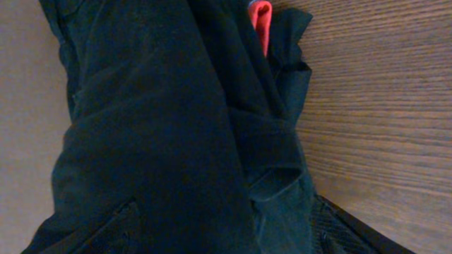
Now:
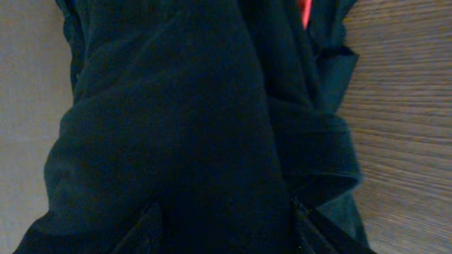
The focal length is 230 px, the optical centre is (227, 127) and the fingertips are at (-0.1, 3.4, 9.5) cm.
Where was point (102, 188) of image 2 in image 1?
[99, 188]
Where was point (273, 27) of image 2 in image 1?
[233, 54]
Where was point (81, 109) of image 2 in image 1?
[82, 126]
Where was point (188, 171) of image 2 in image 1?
[169, 170]
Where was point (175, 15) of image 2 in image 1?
[153, 51]
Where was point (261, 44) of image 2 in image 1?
[224, 67]
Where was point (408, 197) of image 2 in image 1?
[360, 186]
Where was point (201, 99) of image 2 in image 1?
[177, 113]
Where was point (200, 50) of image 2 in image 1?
[175, 76]
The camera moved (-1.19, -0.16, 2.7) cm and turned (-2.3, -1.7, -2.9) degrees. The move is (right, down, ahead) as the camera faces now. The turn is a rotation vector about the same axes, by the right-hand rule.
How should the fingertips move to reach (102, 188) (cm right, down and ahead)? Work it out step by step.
Same point in image 1: (99, 188)
Lens distortion: small, but the point shifts too little to triangulate reliably
Depth by eye: about 9.3 cm
Right of the camera = (x - centre x) * depth / focal length = (102 - 227) * 9.3 / 230 = -5.1 cm
Down from the camera = (y - centre y) * depth / focal length = (188 - 127) * 9.3 / 230 = 2.5 cm
From the fingertips = (right, down, depth) - fingertips = (-5.1, 2.5, 9.3) - (-0.1, 3.4, 9.5) = (-5.0, -0.9, -0.2) cm
Would the fingertips close on that exact spot? no
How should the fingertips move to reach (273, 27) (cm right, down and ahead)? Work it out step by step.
Same point in image 1: (233, 54)
Lens distortion: small
With the camera's turn undone = (233, 54) rotated by (2.3, 1.7, 2.9) degrees = (244, 44)
Shift in x = 244 - 273 = -29 px
Pixels from centre = 244 - 227 = 17 px
Depth = (focal length * move right - pixels from centre * move ahead) / shift = (230 * (-1.19) - 17 * 2.7) / (-29) = (-273.7 - 45.9) / (-29) = -319.6 / (-29) = 11.0 cm
Right of the camera = (x - centre x) * depth / focal length = (273 - 227) * 11.0 / 230 = 2.2 cm
Down from the camera = (y - centre y) * depth / focal length = (27 - 127) * 11.0 / 230 = -4.8 cm
From the fingertips = (right, down, depth) - fingertips = (2.2, -4.8, 11.0) - (-0.1, 3.4, 9.5) = (2.3, -8.2, 1.5) cm
Would the fingertips close on that exact spot? no
